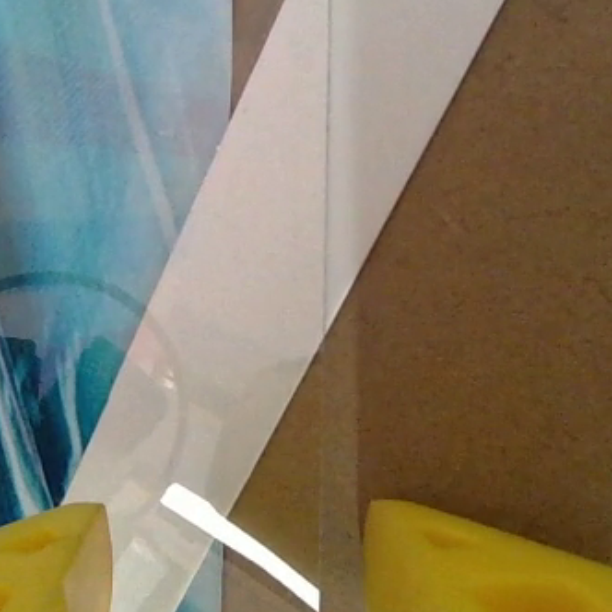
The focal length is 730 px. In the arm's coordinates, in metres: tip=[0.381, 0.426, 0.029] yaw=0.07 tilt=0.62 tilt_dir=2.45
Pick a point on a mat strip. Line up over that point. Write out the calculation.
Mat strip: at (341, 155)
Going straight down, the gripper lands at: (263, 516)
Offset right in the picture: about 0.012 m
Offset up in the picture: about 0.049 m
Picture right, in the arm's axes = (cos(yaw), sin(yaw)) = (cos(0.07), sin(0.07)) = (0.998, 0.070)
Picture up, in the arm's axes = (-sin(yaw), cos(yaw)) = (-0.070, 0.998)
Move = offset right * picture right + offset up * picture up = 0.012 * (0.998, 0.070) + 0.049 * (-0.070, 0.998) = (0.009, 0.050) m
Goal = tip + move = (0.381, 0.426) + (0.009, 0.050) = (0.390, 0.476) m
Length of the move = sqrt(0.009^2 + 0.050^2) = 0.051 m
Lined up before moving (within 0.02 m)? 0.051 >= 0.02, so no
